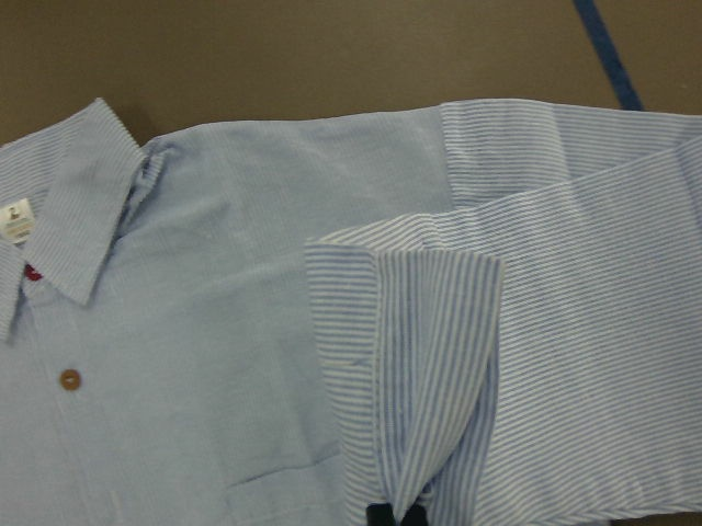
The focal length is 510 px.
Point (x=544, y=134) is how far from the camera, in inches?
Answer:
Around 10.8 inches.
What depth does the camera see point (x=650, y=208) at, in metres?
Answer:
It's roughly 0.268 metres from the lens.
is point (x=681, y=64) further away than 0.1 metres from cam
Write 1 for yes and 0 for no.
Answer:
1
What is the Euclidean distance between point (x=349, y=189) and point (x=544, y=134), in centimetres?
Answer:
Roughly 11.0 centimetres in a straight line.
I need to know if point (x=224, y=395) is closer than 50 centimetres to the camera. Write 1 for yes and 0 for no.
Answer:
1
